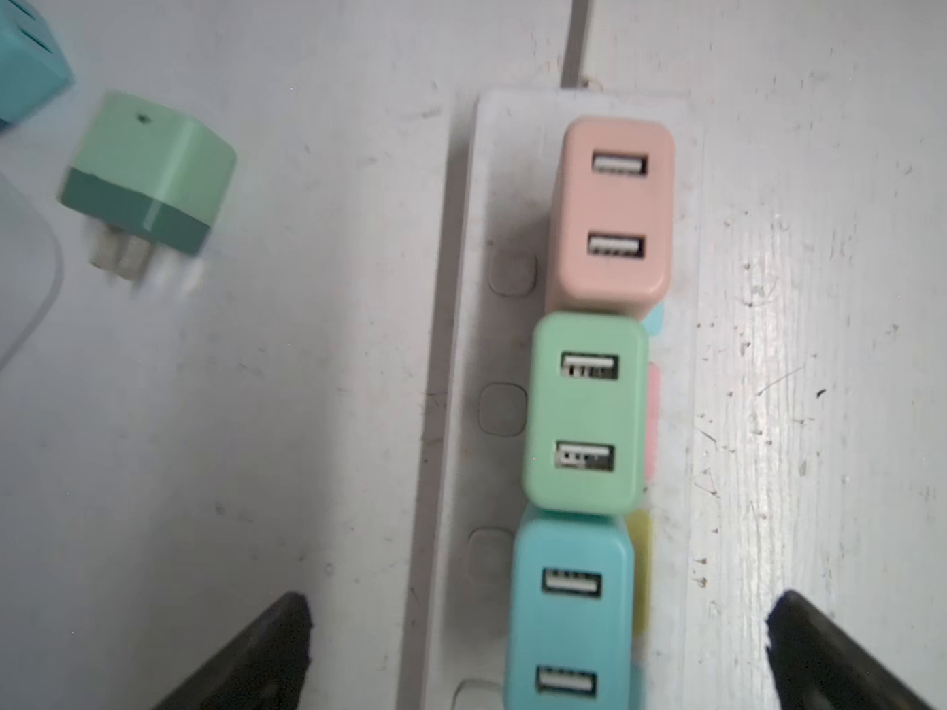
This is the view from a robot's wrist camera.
(1) If this camera image were flipped horizontally once, which side of the green plug near (149, 175) would the teal charger plug near (575, 560) be on: right or left?
Solution: left
(2) In a copy of this image mirrored top-to-bottom, is the teal charger plug near (575, 560) to the left or right of the green plug near (149, 175)?
Solution: right
(3) Which fits the blank to make this false, farther from or closer to: 'the teal charger plug near (575, 560) is ___ the camera than the green plug near (149, 175)'?
Solution: farther from
(4) At a constant speed, which of the teal charger plug near (575, 560) or the green plug near (149, 175) would the camera reach later if heading straight for it?
Solution: the green plug
